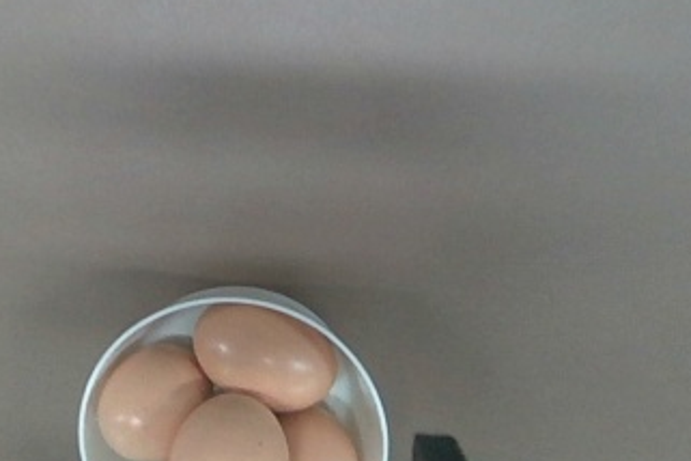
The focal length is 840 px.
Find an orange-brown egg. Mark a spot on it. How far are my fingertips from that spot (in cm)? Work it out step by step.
Where the fingertips would meet: at (174, 453), depth: about 16.4 cm
Orange-brown egg: at (153, 388), depth: about 31.9 cm
Ahead = object depth - fingertip depth = 31.9 - 16.4 = 15.5 cm
Right of the fingertips: about -1.8 cm
Down from the fingertips: about 3.2 cm
Total distance = sqrt(ahead^2 + right^2 + down^2) = sqrt(15.5^2 + (-1.8)^2 + 3.2^2) = 15.9 cm
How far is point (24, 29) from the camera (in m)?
0.342
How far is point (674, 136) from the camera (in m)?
0.328
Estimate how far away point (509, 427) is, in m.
0.356
